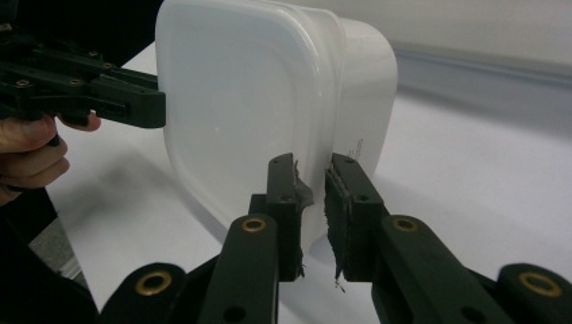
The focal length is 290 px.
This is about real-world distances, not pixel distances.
Input: Next, the distance between the spot at column 494, row 234 and the spot at column 230, row 46.
Output: Approximately 157 mm.
Input: Please report the distance between the lens and the spot at column 230, row 46.
Output: That's 122 mm.
Input: How much more depth does the spot at column 103, row 282 have than the spot at column 18, row 164?
Output: The spot at column 103, row 282 is farther by 32 mm.
